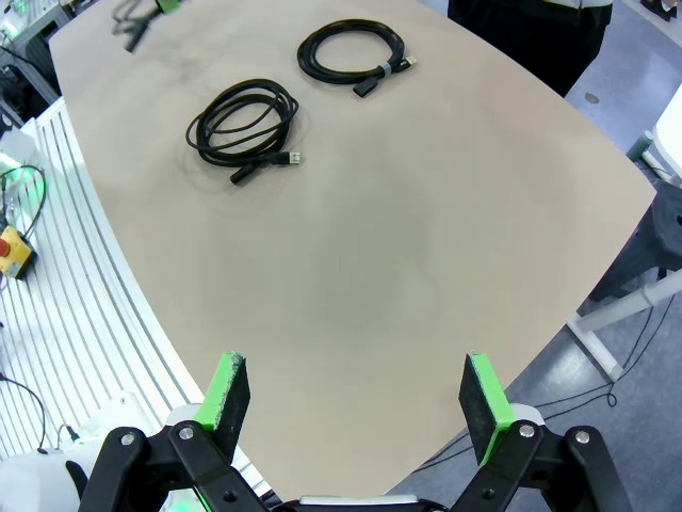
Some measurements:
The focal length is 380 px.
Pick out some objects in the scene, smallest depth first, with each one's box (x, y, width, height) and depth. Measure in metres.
- coiled black cable: [185, 79, 116, 106], 0.461 m
- coiled black cable: [297, 19, 119, 78], 0.467 m

